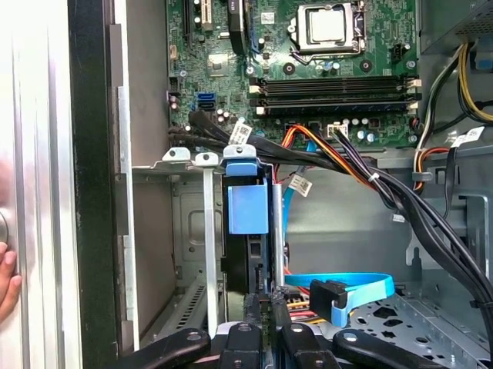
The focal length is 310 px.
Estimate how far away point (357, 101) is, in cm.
28.8
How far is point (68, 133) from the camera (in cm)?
32.9
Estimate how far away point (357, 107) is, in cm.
28.0
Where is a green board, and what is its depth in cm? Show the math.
Position in the image: (389, 18)
Edges: (169, 74), (417, 74)
Span in the image = 417 − 169 = 248 px
Actual span ≈ 24.2 cm
Distance from the camera = focal length × actual span ÷ span in the image = 310 × 24.2 ÷ 248 = 30.2 cm
